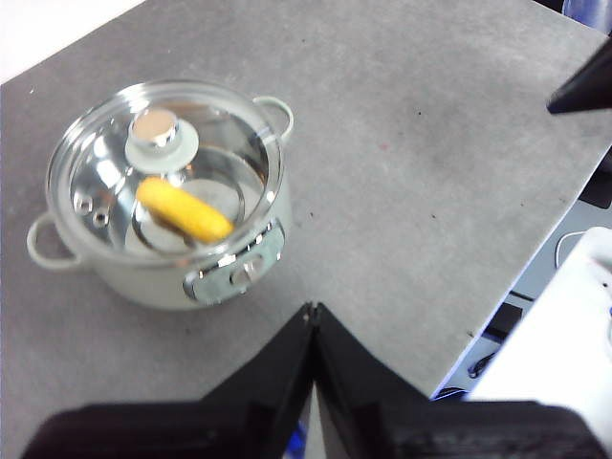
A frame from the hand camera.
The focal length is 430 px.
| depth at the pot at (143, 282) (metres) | 0.435 |
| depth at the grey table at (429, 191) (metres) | 0.614 |
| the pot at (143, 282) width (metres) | 0.259 |
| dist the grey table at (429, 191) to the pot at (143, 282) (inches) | 15.5 |
